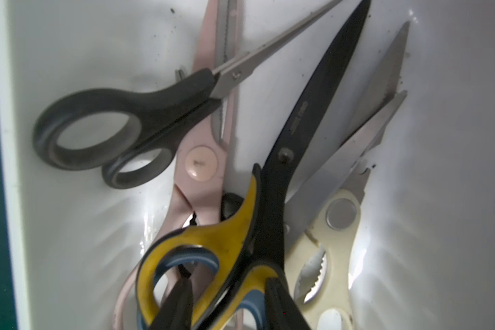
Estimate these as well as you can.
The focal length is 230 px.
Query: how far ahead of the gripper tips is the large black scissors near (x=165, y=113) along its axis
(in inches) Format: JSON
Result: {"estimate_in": 1.1}
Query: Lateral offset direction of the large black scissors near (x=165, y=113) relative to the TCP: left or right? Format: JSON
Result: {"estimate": "left"}
